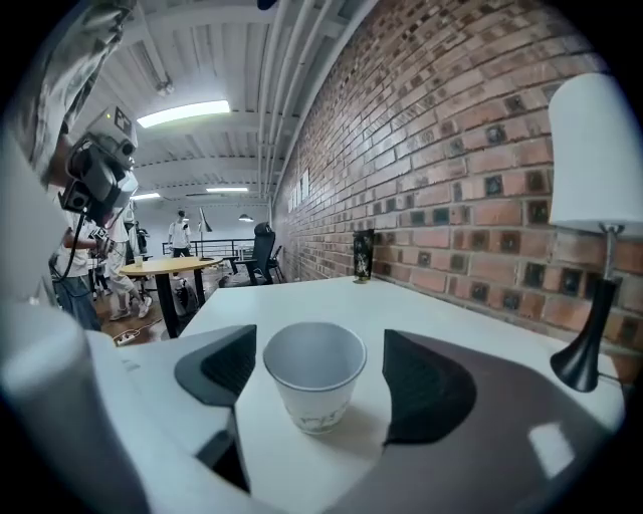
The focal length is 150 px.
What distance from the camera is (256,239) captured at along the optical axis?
186.5cm

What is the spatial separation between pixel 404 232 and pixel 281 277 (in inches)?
126.80

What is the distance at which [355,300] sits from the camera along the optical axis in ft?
1.285

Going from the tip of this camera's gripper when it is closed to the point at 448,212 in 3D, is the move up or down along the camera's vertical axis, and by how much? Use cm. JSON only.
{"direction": "up", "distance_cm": 16.3}

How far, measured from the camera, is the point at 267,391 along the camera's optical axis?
0.132 m

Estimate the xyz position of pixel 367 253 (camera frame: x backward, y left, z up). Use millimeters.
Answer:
(-557, -174, 4)

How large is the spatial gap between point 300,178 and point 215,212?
3788mm

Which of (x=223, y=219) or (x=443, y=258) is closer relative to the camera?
(x=443, y=258)

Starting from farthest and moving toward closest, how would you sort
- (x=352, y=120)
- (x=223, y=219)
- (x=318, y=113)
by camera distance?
(x=223, y=219) → (x=318, y=113) → (x=352, y=120)

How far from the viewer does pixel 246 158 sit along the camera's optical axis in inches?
119.79

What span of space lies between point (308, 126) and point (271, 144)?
111.3 centimetres

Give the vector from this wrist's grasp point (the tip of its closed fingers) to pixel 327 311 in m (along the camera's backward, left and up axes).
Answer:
(-0.227, -0.021, -0.078)

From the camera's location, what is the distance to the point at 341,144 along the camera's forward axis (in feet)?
2.632

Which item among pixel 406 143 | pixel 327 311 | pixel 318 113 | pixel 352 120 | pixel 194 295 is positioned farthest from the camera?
pixel 194 295

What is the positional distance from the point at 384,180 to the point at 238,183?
4.611 m

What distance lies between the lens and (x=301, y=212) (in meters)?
1.693

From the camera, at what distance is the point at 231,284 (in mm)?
1362

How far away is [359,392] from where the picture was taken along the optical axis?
13.3 centimetres

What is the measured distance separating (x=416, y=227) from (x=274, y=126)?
2315 millimetres

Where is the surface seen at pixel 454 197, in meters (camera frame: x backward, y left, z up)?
(-0.300, -0.340, 0.146)

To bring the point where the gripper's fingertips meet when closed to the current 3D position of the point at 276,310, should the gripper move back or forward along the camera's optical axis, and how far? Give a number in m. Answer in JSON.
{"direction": "forward", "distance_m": 0.229}

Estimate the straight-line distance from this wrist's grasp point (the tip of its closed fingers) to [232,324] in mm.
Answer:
247

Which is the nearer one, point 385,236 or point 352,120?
point 385,236

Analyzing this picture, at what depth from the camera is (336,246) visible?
94.3 centimetres

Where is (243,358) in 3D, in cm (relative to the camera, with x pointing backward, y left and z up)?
(-6.9, 4.2, -5.7)

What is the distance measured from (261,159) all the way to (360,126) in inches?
105.45
